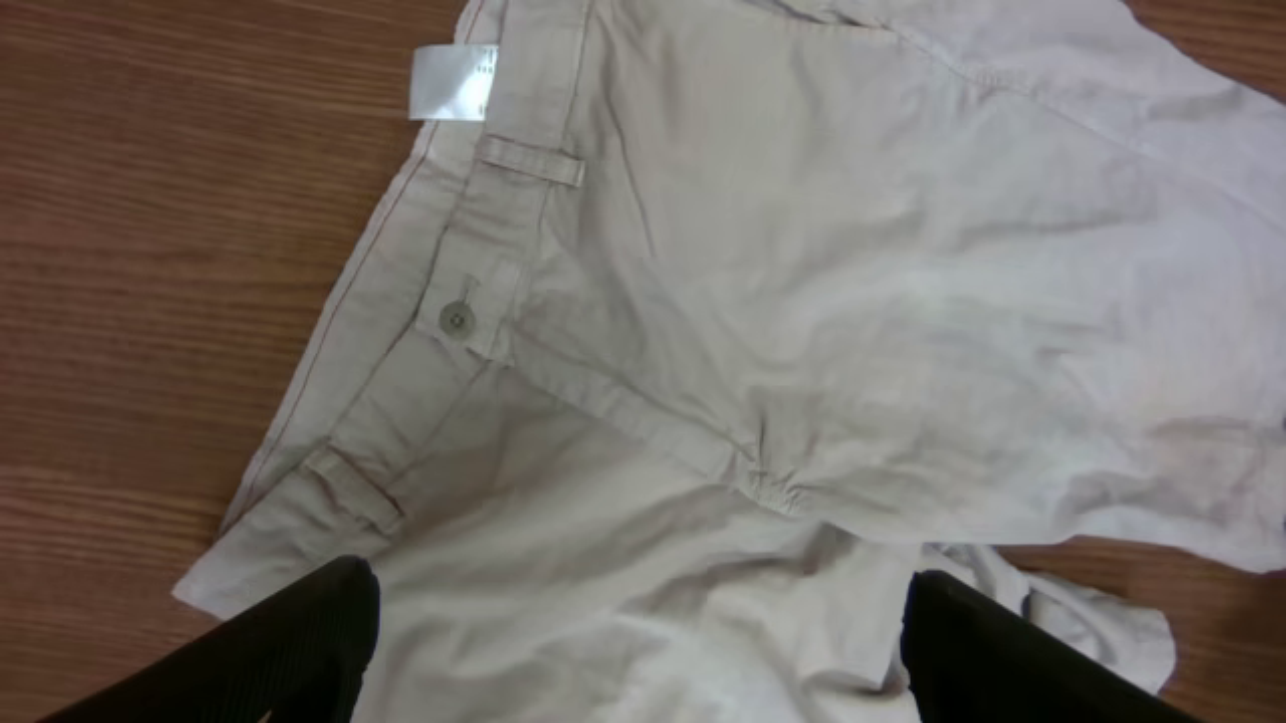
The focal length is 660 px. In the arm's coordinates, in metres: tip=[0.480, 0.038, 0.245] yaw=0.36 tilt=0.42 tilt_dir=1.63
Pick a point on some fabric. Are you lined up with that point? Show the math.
Fabric: pixel (814, 304)
Going straight down, the gripper lands at: (580, 399)
Gap right in the image: about 0.126 m
Gap up in the image: about 0.052 m
Image right, in the arm's axes = (cos(yaw), sin(yaw)) = (cos(0.36), sin(0.36)) = (0.936, 0.352)
Image up, in the arm's axes = (-sin(yaw), cos(yaw)) = (-0.352, 0.936)
Move = gap right * image right + gap up * image up = 0.126 * (0.936, 0.352) + 0.052 * (-0.352, 0.936) = (0.100, 0.093) m
Goal = tip + move = (0.480, 0.038) + (0.100, 0.093) = (0.580, 0.131) m
Length of the move = sqrt(0.100^2 + 0.093^2) = 0.137 m
Lined up (within 0.02 m)? 0.137 >= 0.02, so no
